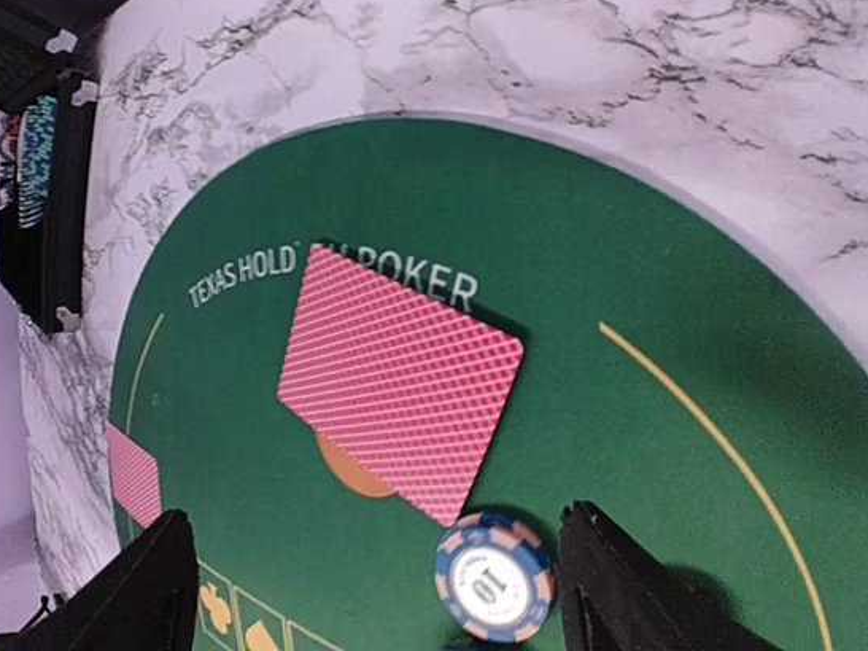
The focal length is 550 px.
tcp to the red-backed playing card at (403, 379) along the approach axis, how far
[cm] No need to be exact. Tell me briefly. -> Approximately 7 centimeters.
